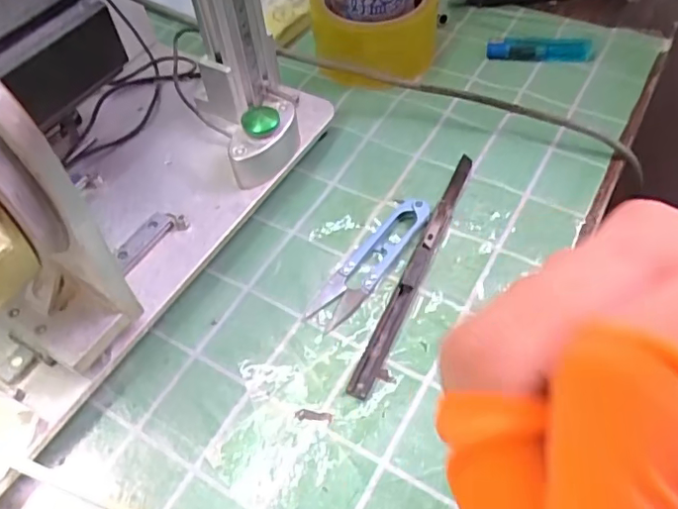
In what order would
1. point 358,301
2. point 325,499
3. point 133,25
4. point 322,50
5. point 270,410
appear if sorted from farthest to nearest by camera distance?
1. point 322,50
2. point 133,25
3. point 358,301
4. point 270,410
5. point 325,499

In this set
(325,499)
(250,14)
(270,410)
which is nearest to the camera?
(325,499)

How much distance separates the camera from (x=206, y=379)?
0.30 meters

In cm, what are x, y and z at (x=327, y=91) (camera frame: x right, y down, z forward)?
(-1.0, -13.2, 46.3)

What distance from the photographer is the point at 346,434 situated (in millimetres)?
278

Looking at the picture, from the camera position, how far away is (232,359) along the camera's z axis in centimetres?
30.6

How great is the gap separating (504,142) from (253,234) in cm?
18.2

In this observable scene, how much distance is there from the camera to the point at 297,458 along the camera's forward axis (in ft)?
0.89

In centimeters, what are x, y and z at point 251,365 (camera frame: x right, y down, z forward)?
(-4.6, 5.9, 30.3)

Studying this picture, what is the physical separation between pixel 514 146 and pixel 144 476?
0.30 m

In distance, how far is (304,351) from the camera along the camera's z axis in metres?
0.31

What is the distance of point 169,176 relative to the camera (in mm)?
362

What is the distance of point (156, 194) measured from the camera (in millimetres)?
352

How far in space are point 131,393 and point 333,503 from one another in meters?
0.12

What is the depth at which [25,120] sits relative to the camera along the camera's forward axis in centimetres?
18.7

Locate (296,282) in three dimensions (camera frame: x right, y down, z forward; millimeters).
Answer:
(-25, 17, 334)

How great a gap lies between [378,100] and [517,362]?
355 millimetres

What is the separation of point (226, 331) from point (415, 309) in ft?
0.35

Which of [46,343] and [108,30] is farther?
[108,30]

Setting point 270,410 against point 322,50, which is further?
point 322,50

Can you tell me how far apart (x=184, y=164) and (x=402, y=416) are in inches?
8.23

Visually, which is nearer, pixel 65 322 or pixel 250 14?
pixel 65 322

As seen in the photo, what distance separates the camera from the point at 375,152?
0.39 metres
